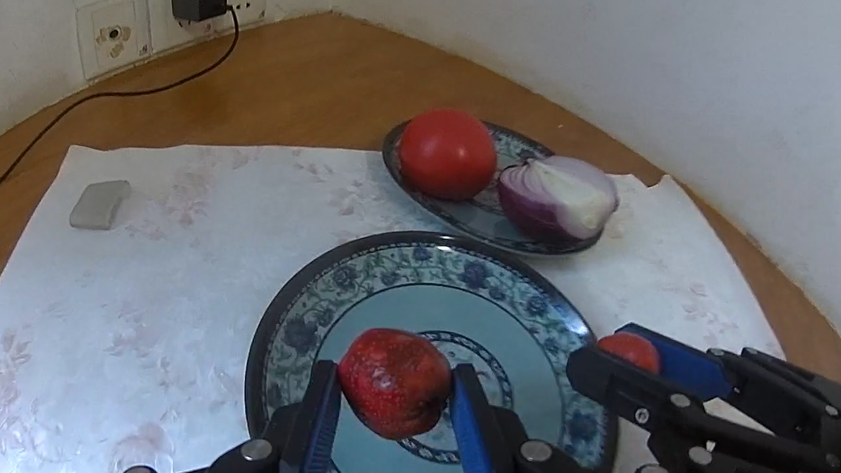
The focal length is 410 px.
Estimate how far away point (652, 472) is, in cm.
6.3
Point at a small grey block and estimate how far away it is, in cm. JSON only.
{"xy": [99, 205], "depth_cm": 20.9}
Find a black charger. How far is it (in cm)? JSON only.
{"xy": [199, 0], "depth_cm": 31.7}
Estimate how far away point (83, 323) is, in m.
0.164
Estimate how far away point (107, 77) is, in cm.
33.2
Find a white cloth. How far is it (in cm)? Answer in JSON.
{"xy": [145, 295], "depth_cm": 18.3}
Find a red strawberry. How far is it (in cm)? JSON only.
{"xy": [396, 380], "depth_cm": 10.4}
